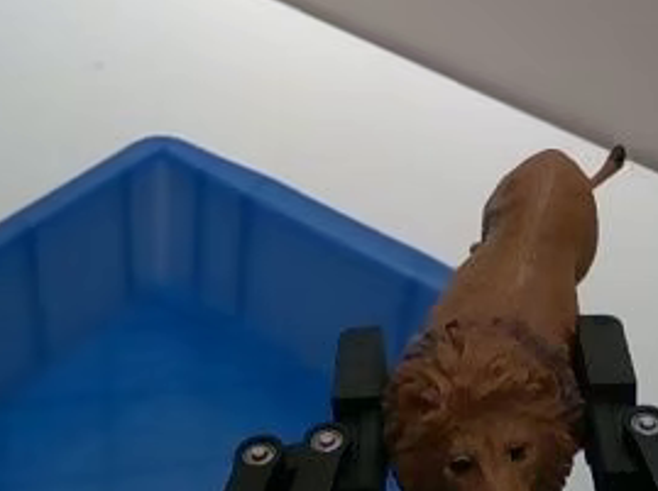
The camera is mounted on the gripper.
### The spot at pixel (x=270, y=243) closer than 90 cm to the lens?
Yes

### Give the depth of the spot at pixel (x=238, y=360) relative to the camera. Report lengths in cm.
39.7 cm

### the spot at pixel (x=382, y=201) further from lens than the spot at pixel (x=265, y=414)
Yes

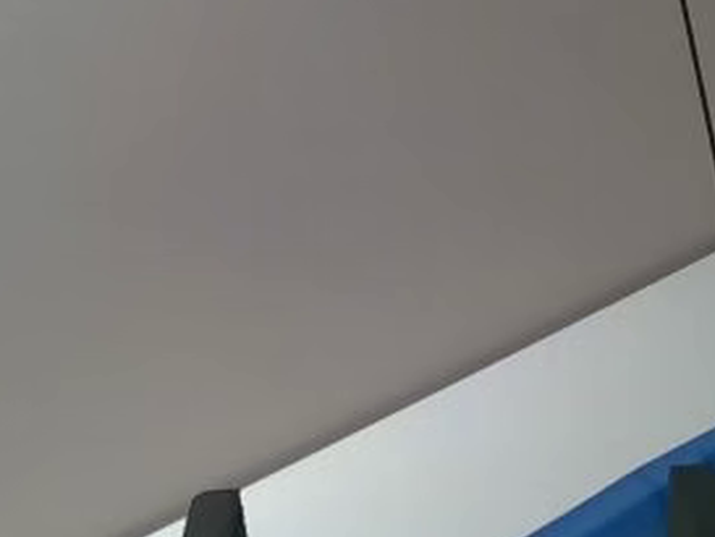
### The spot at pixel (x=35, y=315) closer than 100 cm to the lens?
Yes

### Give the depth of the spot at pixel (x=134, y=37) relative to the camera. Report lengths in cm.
50.7 cm

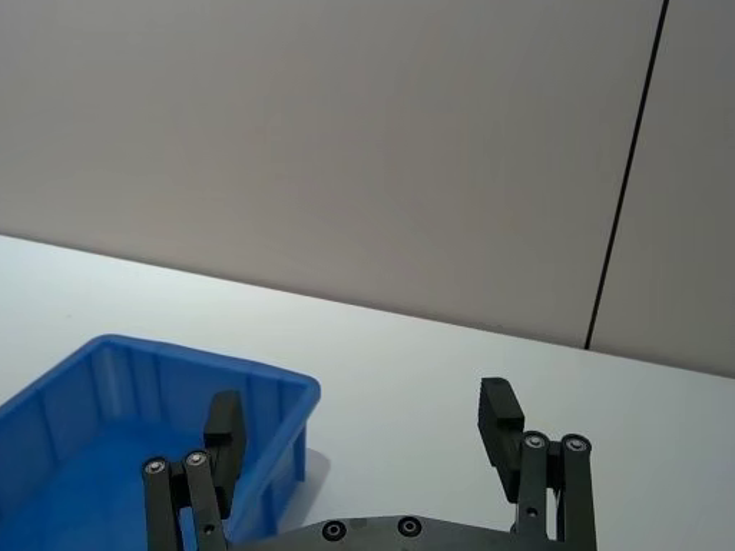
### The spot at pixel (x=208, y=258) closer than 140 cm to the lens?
Yes

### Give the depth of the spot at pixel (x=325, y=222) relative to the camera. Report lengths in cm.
59.8 cm

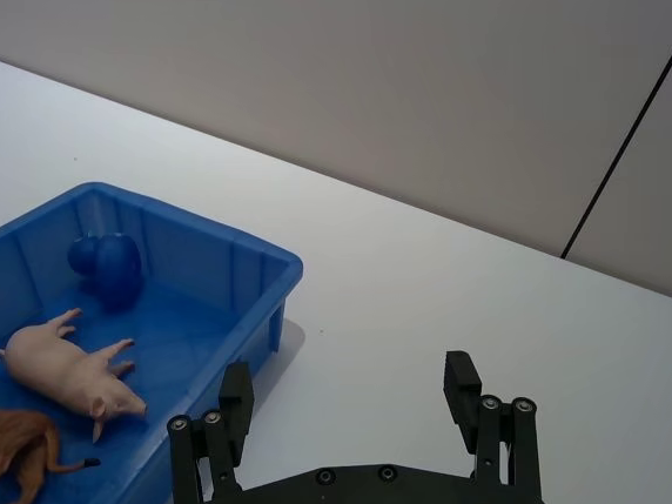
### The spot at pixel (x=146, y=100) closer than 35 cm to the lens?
No

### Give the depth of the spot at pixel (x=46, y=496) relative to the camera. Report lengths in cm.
23.0 cm

